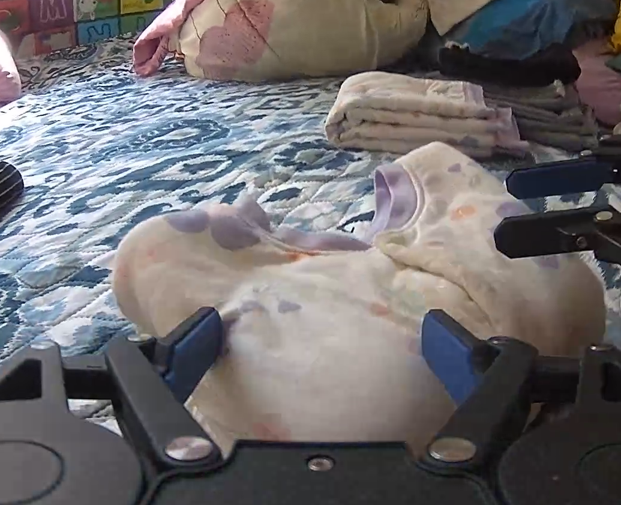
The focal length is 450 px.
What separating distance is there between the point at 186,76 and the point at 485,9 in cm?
72.9

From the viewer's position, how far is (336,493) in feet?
0.18

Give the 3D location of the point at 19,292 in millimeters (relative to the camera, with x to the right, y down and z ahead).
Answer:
(-222, 35, 289)

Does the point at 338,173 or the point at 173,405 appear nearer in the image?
the point at 173,405

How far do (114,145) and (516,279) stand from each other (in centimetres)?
57.5

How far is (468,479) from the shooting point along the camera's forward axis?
0.181 ft

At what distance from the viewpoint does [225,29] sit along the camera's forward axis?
0.86 metres

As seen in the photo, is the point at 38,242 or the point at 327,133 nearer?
the point at 38,242

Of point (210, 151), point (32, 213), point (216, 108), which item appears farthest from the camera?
point (216, 108)

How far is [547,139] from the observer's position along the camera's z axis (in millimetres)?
563

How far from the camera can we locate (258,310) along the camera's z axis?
138 millimetres

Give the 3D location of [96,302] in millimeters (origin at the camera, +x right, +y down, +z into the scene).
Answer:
(-149, 37, 286)

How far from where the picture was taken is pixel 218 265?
15.5cm

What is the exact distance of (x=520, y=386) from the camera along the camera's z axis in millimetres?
74

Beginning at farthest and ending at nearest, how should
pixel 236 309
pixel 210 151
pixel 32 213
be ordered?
pixel 210 151
pixel 32 213
pixel 236 309

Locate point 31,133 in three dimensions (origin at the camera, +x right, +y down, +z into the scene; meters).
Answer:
(-0.501, -0.200, 0.665)

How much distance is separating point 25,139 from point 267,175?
0.49 m

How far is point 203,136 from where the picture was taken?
59.4 cm

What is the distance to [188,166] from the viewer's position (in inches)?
18.91

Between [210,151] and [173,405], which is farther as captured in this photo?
[210,151]

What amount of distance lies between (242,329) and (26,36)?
1.66 meters

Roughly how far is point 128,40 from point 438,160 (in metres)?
1.57
